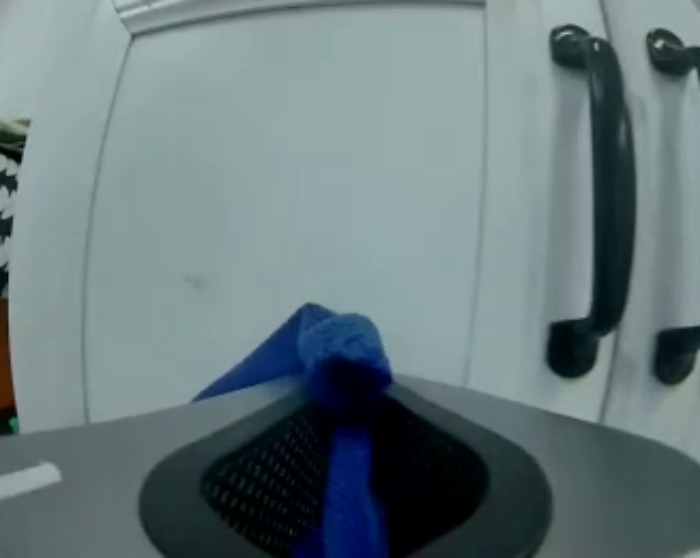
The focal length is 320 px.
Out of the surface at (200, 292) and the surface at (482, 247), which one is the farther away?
the surface at (200, 292)
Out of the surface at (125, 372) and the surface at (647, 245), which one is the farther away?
the surface at (125, 372)
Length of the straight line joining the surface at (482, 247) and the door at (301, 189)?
2.6 inches
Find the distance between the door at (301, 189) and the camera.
4.5 inches
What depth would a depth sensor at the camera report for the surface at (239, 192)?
4.8 inches
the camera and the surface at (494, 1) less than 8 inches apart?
yep
